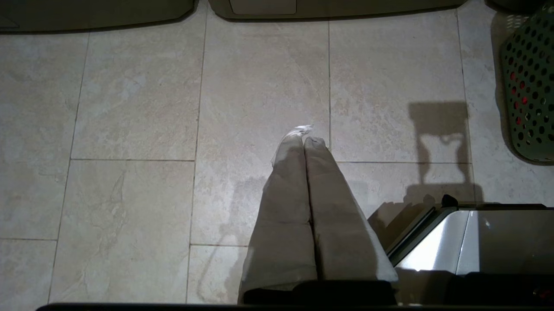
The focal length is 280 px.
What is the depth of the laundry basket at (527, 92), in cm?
62.0
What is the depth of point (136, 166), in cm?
71.1
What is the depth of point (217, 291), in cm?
64.9
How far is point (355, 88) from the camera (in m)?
0.717
